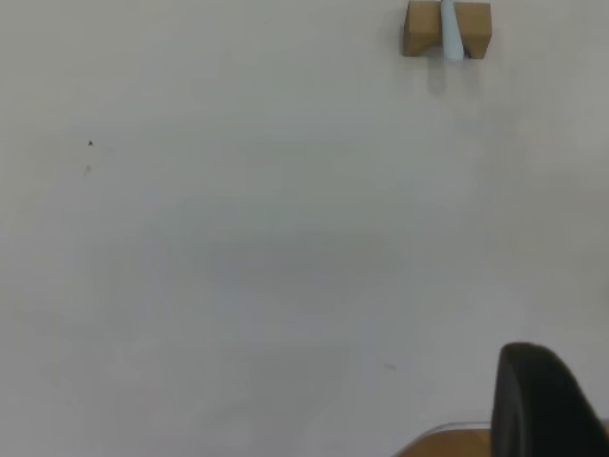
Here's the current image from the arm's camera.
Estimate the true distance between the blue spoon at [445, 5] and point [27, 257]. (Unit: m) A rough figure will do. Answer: 0.34 metres
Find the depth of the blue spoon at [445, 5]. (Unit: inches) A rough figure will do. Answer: That's 22 inches.
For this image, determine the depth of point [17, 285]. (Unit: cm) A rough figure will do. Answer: Its depth is about 50 centimetres.
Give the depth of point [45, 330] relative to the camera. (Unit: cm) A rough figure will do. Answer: That's 49 centimetres.
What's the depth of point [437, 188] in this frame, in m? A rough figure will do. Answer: I'd estimate 0.53 metres.
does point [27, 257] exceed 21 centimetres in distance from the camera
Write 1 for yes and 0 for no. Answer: 1
